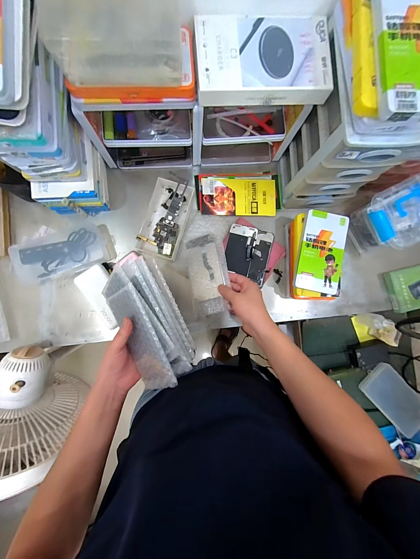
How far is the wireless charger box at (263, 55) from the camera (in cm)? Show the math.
Edges: (195, 60), (331, 60)
Physical span ≈ 21.8 cm
Apparent span = 331 - 195 = 136 px
Focal length ≈ 230 px
Distance = focal length * physical span / apparent span = 230 * 21.8 / 136 = 36.9 cm
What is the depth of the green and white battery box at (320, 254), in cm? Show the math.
Edges: (326, 212), (314, 297)
Physical span ≈ 19.0 cm
Apparent span = sqrt((326 - 314)^2 + (297 - 212)^2) = 86 px
Distance = focal length * physical span / apparent span = 230 * 19.0 / 86 = 50.8 cm
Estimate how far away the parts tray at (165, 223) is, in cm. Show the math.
Edges: (177, 182), (153, 255)
Physical span ≈ 18.6 cm
Apparent span = sqrt((177 - 153)^2 + (255 - 182)^2) = 77 px
Distance = focal length * physical span / apparent span = 230 * 18.6 / 77 = 55.6 cm
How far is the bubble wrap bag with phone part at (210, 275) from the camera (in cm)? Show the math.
Edges: (201, 235), (215, 314)
Physical span ≈ 17.4 cm
Apparent span = sqrt((215 - 201)^2 + (314 - 235)^2) = 80 px
Distance = focal length * physical span / apparent span = 230 * 17.4 / 80 = 50.0 cm
